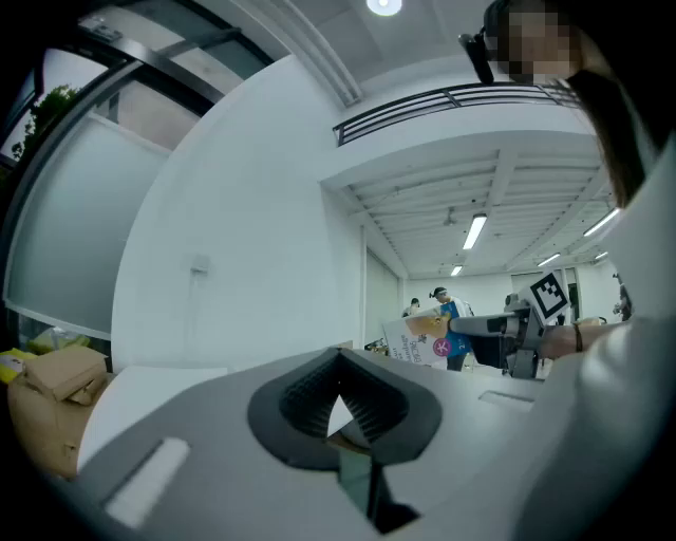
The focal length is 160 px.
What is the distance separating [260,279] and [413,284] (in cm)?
590.1

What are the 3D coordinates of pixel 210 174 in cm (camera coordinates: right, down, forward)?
(-73.1, -54.9, 69.4)

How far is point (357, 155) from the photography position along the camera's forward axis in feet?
4.733

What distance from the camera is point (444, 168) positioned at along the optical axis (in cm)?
152.8

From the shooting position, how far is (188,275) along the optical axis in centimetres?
60.4

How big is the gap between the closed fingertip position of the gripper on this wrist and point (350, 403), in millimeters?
41

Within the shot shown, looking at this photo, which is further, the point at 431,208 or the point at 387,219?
the point at 387,219

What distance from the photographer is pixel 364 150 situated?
1.402 m

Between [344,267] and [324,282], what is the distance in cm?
47.0

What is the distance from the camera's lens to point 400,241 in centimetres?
353.1

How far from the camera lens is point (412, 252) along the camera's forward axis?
13.248ft

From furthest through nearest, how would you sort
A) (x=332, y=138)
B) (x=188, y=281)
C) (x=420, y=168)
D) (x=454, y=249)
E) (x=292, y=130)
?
(x=454, y=249)
(x=332, y=138)
(x=420, y=168)
(x=292, y=130)
(x=188, y=281)

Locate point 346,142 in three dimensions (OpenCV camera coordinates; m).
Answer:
(0.132, -1.785, 1.873)

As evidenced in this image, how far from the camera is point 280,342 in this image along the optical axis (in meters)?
1.028

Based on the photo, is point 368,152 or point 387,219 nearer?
point 368,152

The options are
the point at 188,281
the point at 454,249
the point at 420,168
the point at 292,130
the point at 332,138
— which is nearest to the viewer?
the point at 188,281

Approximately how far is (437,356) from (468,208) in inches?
116.61

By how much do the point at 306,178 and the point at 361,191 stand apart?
0.971 m

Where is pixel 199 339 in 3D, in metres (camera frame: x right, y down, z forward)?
(-0.679, 0.343, 0.599)

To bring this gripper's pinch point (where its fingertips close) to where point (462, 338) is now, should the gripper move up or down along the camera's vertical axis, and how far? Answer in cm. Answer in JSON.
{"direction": "down", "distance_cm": 5.7}

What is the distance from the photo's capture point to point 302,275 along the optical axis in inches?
51.43

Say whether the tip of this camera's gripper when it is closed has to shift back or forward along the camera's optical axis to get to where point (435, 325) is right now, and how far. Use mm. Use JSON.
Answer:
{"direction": "forward", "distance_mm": 119}

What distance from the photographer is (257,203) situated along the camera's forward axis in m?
0.980

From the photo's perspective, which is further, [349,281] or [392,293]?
[392,293]

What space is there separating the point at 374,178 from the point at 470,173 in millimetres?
1263

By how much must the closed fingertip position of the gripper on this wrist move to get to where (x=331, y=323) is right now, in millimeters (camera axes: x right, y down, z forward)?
(-73, 501, 1472)

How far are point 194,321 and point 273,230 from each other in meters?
0.756
